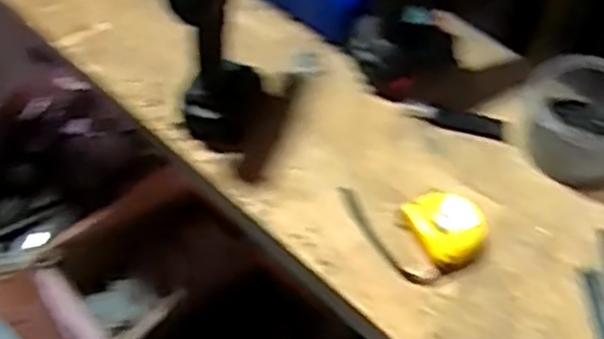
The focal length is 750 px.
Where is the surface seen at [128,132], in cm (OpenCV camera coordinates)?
(-34.6, -7.4, 151.0)

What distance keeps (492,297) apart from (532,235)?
8.0cm

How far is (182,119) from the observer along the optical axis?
810mm

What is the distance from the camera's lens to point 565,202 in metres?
0.743

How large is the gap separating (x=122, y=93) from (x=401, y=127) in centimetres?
31.3

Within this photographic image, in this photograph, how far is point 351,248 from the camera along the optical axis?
0.711 meters

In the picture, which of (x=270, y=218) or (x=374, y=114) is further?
(x=374, y=114)

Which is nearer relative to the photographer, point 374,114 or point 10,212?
point 374,114

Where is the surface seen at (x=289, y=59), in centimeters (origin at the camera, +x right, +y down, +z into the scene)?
(-1.5, -13.2, 89.7)

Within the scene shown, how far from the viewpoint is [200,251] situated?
4.299 feet

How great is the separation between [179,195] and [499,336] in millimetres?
739

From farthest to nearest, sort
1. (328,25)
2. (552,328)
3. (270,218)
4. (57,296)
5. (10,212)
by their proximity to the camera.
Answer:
(10,212)
(57,296)
(328,25)
(270,218)
(552,328)

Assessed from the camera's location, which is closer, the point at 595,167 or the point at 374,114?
the point at 595,167

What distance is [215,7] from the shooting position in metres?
0.667

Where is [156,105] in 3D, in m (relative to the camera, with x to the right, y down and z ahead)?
(-0.161, -0.071, 0.835)

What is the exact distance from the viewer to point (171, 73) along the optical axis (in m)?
0.844

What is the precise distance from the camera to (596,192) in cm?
75.2

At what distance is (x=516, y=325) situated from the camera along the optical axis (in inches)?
26.36

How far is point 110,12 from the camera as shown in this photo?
0.939 metres

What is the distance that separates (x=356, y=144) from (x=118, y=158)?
807 mm

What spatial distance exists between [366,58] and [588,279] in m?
0.327

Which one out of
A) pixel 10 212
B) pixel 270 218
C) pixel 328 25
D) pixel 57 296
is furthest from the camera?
pixel 10 212

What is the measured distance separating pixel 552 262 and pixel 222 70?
15.11 inches
